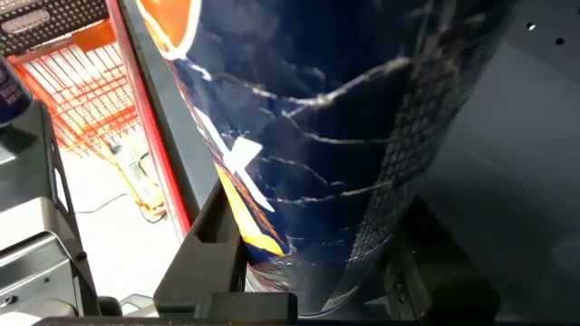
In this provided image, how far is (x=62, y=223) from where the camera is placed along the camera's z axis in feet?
1.143

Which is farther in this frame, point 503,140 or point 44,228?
point 44,228

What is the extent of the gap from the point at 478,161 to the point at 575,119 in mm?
75

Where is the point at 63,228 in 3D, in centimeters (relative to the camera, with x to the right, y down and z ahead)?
(-26.4, 7.8, 34.5)

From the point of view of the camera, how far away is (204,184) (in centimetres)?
20.7

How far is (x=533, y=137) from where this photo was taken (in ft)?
0.654

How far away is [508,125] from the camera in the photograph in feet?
0.678

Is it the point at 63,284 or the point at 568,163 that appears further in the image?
the point at 63,284

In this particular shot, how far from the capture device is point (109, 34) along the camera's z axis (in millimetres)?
600

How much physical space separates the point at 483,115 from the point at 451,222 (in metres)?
0.089

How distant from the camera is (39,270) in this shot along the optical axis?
0.326m

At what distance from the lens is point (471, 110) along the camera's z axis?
21.8 centimetres

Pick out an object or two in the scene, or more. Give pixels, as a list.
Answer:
- red wire cart [73,100]

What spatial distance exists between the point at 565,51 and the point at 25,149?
0.593 meters

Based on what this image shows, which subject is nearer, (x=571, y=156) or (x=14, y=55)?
(x=571, y=156)

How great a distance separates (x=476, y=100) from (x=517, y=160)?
5.5 cm

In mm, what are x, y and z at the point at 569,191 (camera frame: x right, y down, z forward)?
(170, 18, 178)

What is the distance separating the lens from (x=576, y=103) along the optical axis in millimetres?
207
